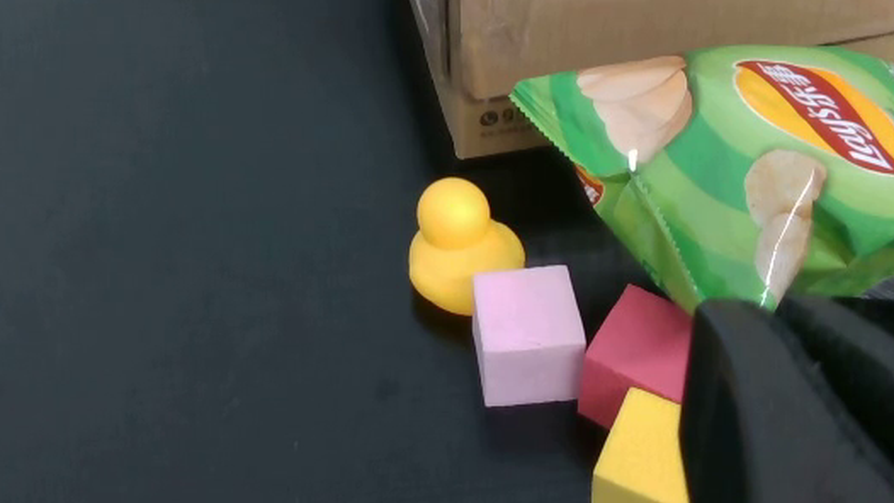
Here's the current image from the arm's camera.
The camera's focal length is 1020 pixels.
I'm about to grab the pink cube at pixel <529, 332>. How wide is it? Roughly 38 mm.
